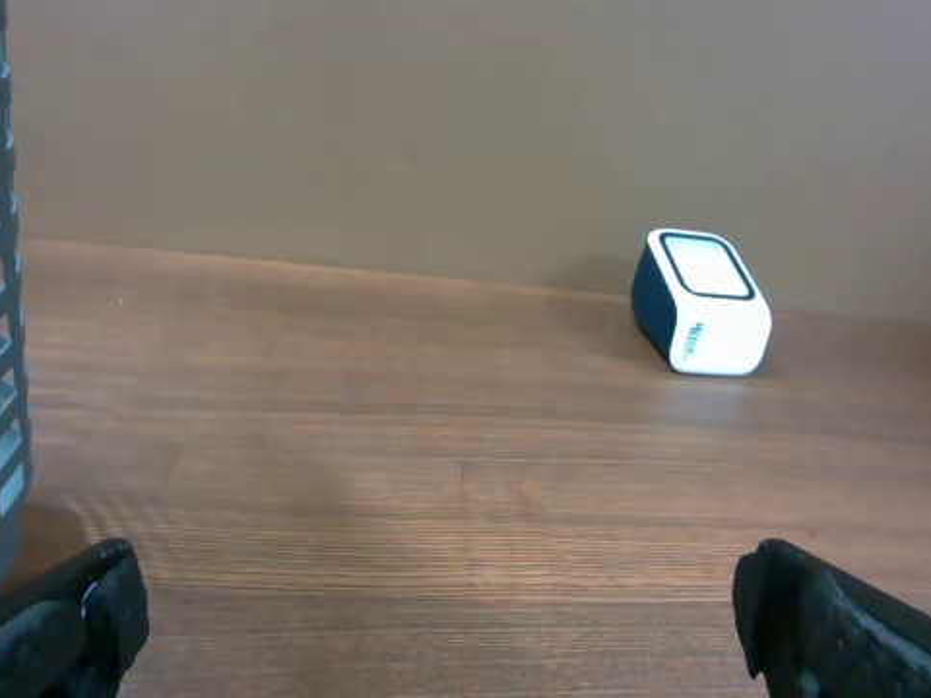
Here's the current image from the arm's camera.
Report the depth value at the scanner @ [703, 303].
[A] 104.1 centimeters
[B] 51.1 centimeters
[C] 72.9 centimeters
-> [B] 51.1 centimeters
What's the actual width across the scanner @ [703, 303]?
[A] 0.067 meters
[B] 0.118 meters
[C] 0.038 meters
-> [B] 0.118 meters
